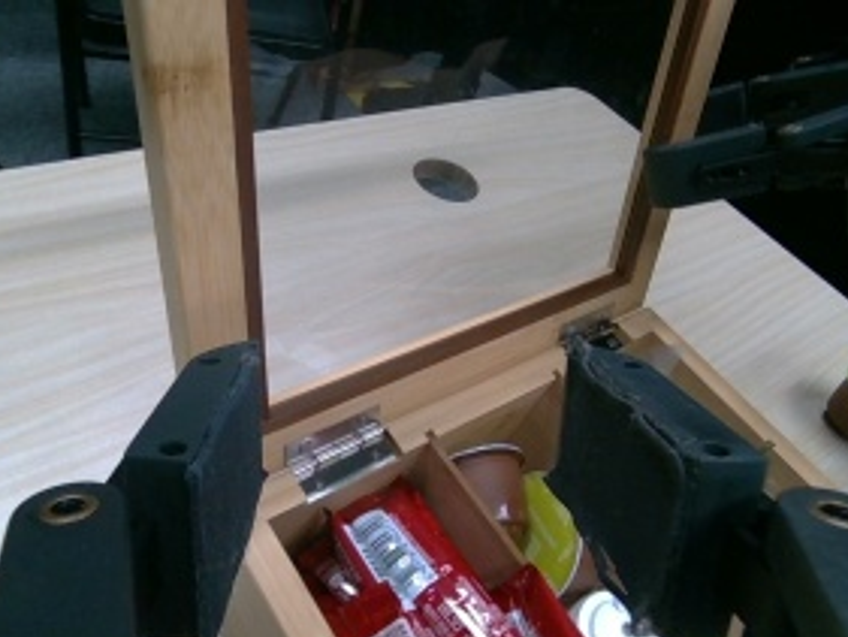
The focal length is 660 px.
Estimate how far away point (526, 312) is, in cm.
26.5
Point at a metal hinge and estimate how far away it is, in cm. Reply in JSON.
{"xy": [342, 451], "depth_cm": 22.0}
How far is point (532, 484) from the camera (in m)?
0.266
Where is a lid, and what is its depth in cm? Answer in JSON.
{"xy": [442, 227], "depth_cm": 21.9}
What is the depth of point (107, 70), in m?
1.531
